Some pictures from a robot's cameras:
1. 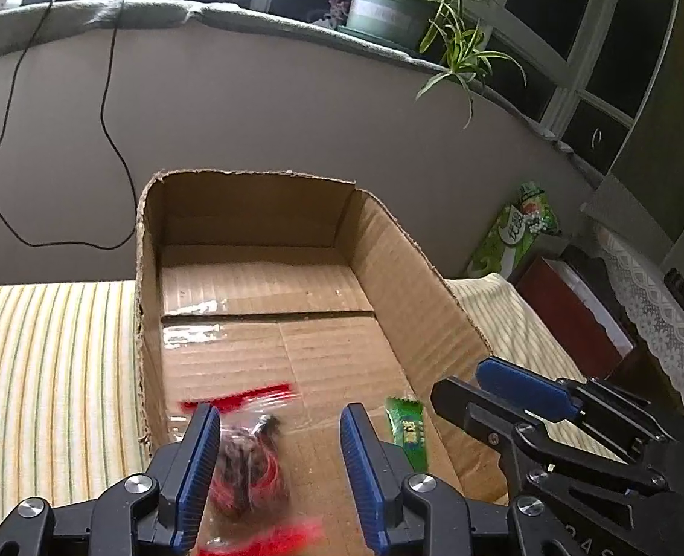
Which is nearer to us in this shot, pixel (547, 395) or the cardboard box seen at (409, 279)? Pixel (547, 395).
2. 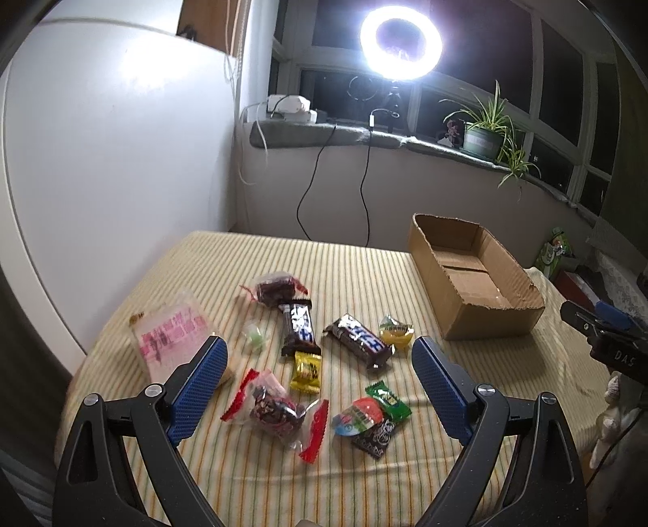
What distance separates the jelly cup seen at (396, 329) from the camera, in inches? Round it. 11 inches.
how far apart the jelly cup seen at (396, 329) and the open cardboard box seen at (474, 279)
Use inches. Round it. 9 inches.
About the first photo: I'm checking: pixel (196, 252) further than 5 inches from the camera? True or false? True.
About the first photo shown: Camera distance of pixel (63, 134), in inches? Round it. 14 inches.
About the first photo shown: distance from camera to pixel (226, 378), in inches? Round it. 8 inches.
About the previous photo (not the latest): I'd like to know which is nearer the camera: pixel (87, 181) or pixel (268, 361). Pixel (268, 361).
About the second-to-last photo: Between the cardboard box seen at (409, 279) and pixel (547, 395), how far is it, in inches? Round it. 5 inches.
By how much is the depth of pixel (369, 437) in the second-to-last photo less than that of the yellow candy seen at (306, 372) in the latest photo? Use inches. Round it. 5 inches.
